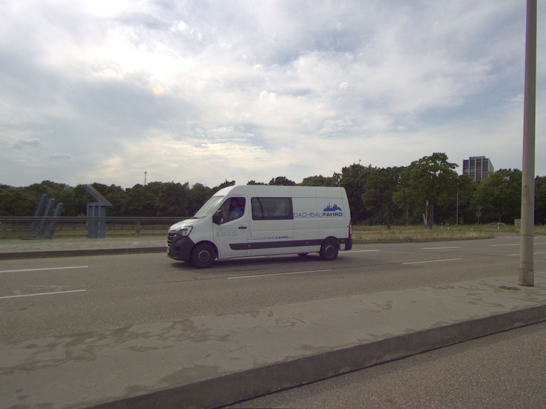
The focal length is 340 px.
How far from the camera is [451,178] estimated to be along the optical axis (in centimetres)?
4432

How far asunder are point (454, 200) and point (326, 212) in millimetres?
80186

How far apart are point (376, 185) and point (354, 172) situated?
1017 cm

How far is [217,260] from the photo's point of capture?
418 inches

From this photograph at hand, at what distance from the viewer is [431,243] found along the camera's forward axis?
18736 millimetres

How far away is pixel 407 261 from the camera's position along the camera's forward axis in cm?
1054

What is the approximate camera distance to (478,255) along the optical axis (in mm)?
12228

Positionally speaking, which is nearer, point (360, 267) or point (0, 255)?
point (360, 267)

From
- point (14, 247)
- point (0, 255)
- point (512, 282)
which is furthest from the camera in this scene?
point (14, 247)

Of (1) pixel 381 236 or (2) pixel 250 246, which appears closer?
(2) pixel 250 246

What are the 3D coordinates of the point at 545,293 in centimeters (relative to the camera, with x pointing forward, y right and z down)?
(531, 420, 132)

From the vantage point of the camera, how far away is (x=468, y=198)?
78703mm

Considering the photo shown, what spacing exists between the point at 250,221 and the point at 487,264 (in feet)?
22.8

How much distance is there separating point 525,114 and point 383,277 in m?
4.03

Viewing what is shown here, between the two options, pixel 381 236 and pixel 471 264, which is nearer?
pixel 471 264

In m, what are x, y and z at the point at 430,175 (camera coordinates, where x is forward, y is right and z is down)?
(45.32, 20.89, -3.75)

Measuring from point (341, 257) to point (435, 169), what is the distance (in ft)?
136

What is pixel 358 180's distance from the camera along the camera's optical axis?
65.0 m

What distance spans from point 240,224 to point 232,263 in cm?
115

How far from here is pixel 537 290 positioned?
5506 mm

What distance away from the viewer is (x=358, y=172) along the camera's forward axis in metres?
66.4

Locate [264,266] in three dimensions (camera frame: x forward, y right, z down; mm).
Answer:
(9730, -244, 1715)

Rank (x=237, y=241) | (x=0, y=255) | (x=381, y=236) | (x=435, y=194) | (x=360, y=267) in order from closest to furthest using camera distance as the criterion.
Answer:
(x=360, y=267)
(x=237, y=241)
(x=0, y=255)
(x=381, y=236)
(x=435, y=194)
